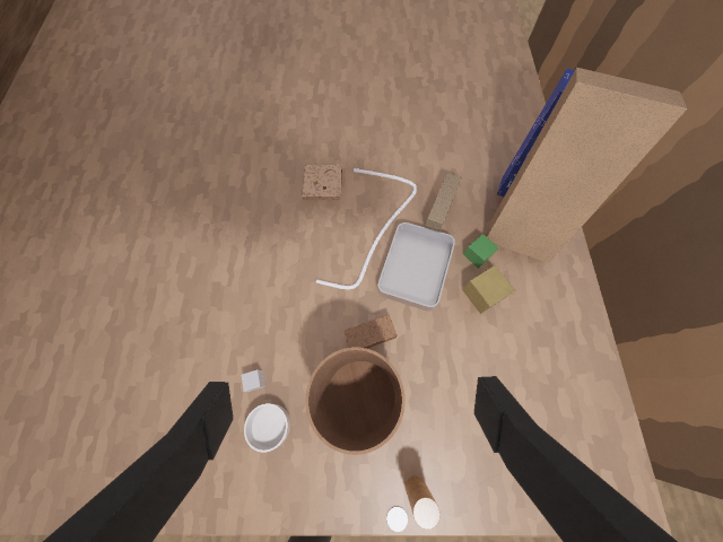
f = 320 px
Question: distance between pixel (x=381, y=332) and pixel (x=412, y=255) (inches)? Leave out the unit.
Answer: 5.6

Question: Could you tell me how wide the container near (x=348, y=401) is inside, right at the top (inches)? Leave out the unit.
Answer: 3.7

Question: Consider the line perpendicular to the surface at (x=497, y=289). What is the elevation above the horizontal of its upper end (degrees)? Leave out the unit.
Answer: 90

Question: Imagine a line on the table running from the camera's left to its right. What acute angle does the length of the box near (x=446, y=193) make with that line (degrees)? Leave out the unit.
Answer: 66

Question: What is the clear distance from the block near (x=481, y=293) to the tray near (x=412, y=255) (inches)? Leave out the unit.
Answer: 1.2

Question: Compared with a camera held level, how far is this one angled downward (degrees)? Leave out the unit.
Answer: 69

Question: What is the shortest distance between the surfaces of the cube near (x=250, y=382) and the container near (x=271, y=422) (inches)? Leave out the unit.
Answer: 0.9

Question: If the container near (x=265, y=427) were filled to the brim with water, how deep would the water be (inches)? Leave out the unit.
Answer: 0.8

